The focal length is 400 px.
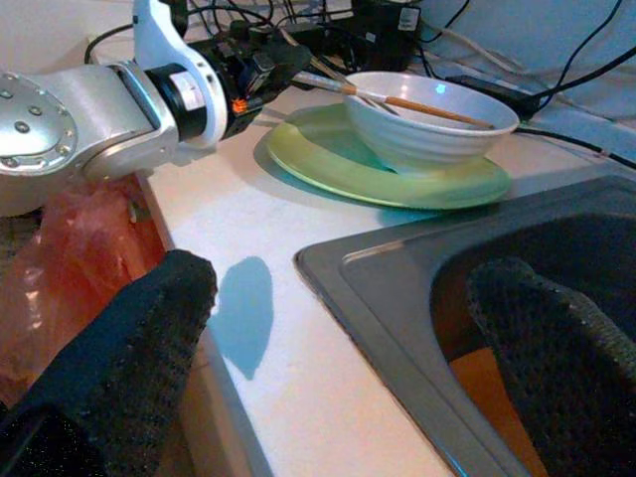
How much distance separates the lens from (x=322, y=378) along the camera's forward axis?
19.4 cm

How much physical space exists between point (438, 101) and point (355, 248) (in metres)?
0.209

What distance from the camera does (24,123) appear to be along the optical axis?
0.179 m

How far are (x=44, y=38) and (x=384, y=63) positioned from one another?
54.6 centimetres

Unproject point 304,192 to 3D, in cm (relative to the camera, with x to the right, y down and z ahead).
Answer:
(-1.2, -3.5, 33.2)

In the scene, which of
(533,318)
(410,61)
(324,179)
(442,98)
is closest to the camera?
(533,318)

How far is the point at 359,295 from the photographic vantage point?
240 mm

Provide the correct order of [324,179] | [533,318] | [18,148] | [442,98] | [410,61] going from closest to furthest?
[533,318]
[18,148]
[324,179]
[442,98]
[410,61]

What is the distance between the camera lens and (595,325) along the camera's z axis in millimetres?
68

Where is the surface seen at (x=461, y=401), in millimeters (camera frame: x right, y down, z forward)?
(68, 79, 189)

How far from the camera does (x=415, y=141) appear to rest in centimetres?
31.8

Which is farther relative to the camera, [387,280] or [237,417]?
[387,280]

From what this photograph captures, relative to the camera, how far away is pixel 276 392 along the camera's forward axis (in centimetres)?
18.7

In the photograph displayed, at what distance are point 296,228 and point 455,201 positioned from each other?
138 millimetres

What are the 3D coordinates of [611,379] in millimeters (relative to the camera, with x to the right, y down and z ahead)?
(46, 23, 62)

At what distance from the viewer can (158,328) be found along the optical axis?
2.77 inches

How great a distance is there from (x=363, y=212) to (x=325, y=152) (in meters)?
0.100

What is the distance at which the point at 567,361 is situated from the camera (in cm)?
7.0

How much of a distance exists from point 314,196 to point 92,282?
26.5 cm

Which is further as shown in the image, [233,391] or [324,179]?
[324,179]

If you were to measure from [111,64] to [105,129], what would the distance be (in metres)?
0.048

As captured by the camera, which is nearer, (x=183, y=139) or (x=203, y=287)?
(x=203, y=287)

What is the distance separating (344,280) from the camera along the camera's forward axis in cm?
24.8
